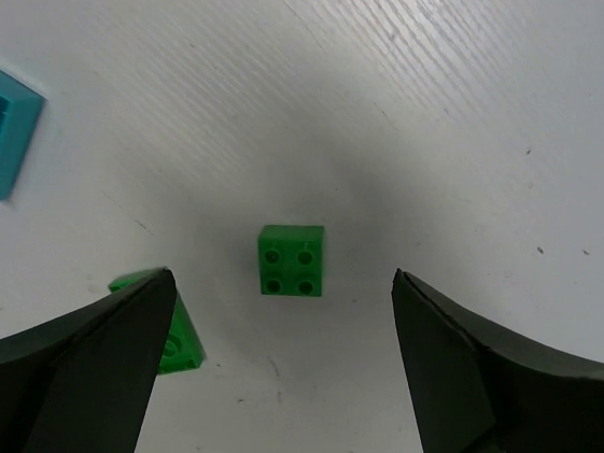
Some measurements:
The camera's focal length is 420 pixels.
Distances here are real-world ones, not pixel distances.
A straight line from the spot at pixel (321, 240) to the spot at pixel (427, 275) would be 2.5 inches long.
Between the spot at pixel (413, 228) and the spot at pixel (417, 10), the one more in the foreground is the spot at pixel (417, 10).
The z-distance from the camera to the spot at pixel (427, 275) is 8.8 inches.
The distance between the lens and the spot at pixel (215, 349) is 10.1 inches.
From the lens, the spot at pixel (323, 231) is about 8.5 inches away.
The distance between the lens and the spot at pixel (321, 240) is 8.1 inches.
